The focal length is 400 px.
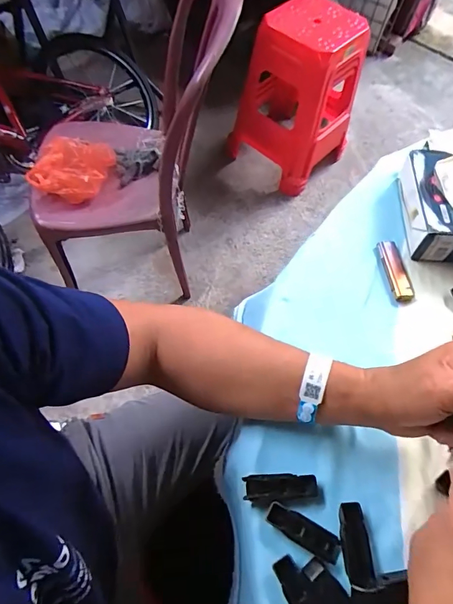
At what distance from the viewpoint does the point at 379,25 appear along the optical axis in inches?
89.82

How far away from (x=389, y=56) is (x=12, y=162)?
7.231ft

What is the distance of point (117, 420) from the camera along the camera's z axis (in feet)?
2.213

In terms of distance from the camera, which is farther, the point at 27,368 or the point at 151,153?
the point at 151,153

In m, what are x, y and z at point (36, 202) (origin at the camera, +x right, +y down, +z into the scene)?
(-0.492, -0.258, 1.042)

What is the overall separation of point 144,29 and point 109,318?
8.197 feet

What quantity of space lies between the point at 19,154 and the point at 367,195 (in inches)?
55.77

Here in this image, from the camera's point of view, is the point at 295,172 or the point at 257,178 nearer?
the point at 295,172

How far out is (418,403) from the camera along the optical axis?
0.305 metres

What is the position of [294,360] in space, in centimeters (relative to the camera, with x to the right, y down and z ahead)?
(6.2, 5.4, 37.2)

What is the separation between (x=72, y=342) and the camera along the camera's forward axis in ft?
1.089

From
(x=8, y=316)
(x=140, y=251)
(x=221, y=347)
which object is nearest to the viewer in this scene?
(x=8, y=316)

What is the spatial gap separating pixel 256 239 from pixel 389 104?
47.07 inches

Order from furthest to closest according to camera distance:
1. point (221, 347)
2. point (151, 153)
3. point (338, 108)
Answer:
point (338, 108) → point (151, 153) → point (221, 347)

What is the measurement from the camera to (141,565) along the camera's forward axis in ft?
2.029

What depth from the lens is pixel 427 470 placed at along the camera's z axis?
389 mm

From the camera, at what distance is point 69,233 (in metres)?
1.039

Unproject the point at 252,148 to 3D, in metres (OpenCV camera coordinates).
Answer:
(0.118, -0.699, 1.837)

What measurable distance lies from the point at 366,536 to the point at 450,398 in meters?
0.155

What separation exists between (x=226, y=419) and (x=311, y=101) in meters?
1.288

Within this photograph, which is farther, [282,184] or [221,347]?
[282,184]

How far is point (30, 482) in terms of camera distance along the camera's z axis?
0.981 feet

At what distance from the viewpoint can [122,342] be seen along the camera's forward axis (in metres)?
0.374
